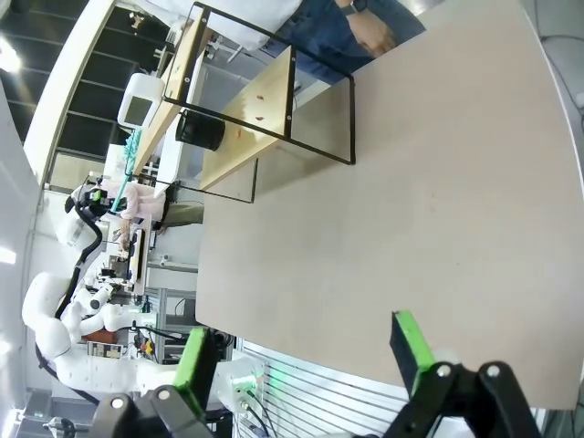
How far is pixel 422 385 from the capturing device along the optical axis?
0.092 meters

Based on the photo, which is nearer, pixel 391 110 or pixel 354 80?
pixel 391 110

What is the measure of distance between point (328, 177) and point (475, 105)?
0.331 m

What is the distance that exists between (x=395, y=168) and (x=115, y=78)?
6.163 meters

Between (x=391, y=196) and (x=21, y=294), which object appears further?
(x=21, y=294)

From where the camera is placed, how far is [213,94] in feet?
7.494

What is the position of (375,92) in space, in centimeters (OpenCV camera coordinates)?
(16.0, -25.6, 58.1)

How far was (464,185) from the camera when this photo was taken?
410 mm

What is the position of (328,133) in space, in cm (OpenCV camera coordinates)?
(7.7, -19.7, 68.3)

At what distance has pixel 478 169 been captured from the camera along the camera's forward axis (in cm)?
39.5

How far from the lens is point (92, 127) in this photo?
486.8cm

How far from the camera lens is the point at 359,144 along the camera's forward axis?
1.974ft

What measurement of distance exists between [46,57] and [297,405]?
626.7 cm

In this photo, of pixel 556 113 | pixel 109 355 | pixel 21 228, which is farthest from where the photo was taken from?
pixel 21 228

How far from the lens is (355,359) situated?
0.524 meters

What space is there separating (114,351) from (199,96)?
7.959ft

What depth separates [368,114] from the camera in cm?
59.1

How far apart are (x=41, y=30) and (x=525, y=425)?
6778 mm

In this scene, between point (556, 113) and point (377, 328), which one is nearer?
point (556, 113)

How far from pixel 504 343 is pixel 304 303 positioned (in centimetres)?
41.4

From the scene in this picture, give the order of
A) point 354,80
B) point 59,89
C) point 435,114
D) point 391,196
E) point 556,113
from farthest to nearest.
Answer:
point 59,89, point 354,80, point 391,196, point 435,114, point 556,113

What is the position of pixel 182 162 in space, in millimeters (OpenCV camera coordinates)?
(-697, -397, 1968)

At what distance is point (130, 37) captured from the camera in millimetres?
4971
